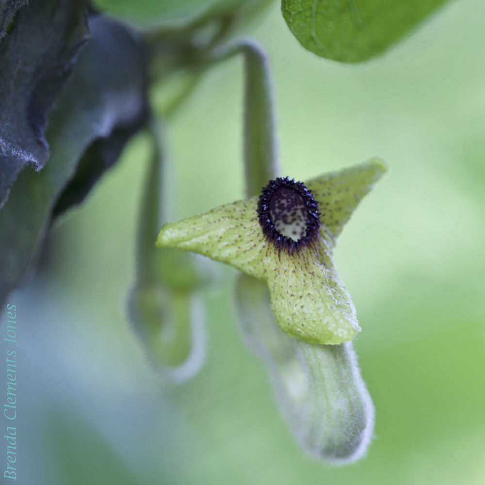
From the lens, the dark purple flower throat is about 3 inches away.
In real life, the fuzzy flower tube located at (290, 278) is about 2 inches long.
